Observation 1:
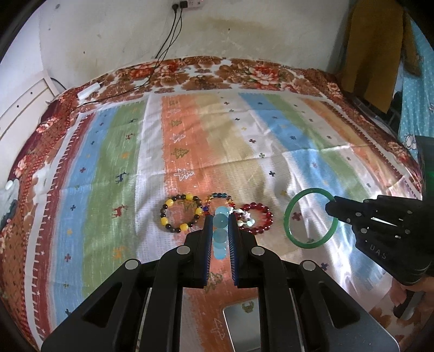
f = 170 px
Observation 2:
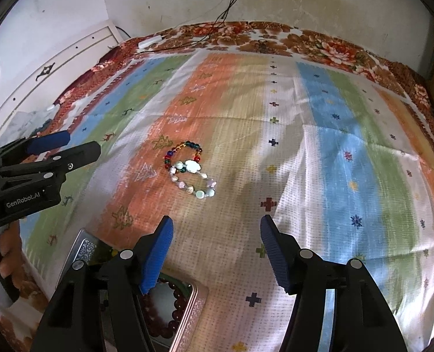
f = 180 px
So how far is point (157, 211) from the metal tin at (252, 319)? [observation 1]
Going straight from point (157, 211) to the metal tin at (252, 319) covers 9.7 inches.
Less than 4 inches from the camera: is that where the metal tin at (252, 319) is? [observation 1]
no
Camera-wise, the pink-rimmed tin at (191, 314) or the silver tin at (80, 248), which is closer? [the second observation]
In the comparison between the pink-rimmed tin at (191, 314) and the silver tin at (80, 248), the closer to the camera is the pink-rimmed tin.
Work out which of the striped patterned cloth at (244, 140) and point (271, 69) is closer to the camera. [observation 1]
Looking at the striped patterned cloth at (244, 140) and point (271, 69), what sits nearer the lens is the striped patterned cloth at (244, 140).
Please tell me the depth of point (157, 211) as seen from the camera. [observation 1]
The depth of point (157, 211) is 11.3 inches.
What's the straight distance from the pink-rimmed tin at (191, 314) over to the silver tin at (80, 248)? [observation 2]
The pink-rimmed tin at (191, 314) and the silver tin at (80, 248) are 5.5 inches apart.
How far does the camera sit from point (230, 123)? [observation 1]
Seen from the camera, point (230, 123) lies at a depth of 19.0 inches.
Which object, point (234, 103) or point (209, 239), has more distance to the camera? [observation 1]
When point (234, 103) and point (209, 239) are compared by camera distance, the farther is point (234, 103).
